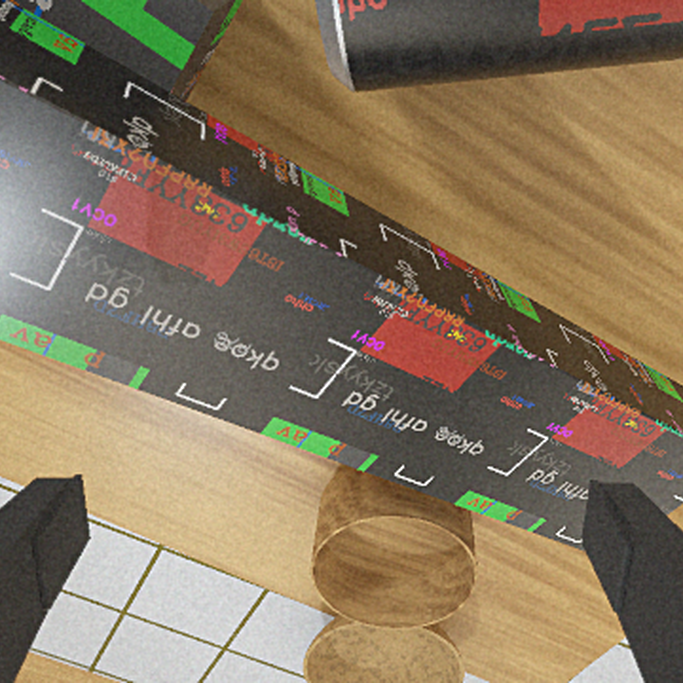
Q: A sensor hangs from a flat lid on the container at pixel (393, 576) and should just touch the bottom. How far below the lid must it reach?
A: Around 2.4cm
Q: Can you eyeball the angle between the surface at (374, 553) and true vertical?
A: Around 90 degrees
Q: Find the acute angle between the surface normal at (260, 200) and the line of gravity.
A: Around 89 degrees
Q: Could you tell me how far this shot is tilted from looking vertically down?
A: Around 33 degrees
